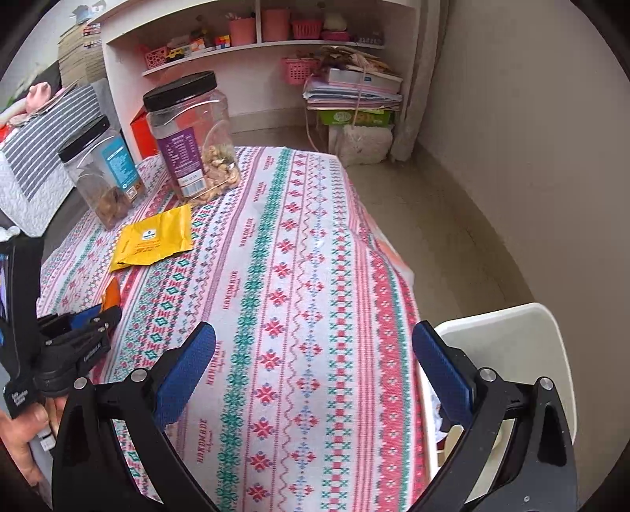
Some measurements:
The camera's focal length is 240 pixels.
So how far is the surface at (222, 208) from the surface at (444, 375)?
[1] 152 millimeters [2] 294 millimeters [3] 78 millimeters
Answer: 2
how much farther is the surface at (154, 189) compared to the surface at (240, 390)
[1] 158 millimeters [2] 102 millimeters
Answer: 1
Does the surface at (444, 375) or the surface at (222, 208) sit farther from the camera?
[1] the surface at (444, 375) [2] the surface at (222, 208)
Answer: 2
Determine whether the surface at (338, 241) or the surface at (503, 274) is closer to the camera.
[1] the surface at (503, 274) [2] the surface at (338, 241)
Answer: 2
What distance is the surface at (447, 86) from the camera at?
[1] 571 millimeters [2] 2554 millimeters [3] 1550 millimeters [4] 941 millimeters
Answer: 1
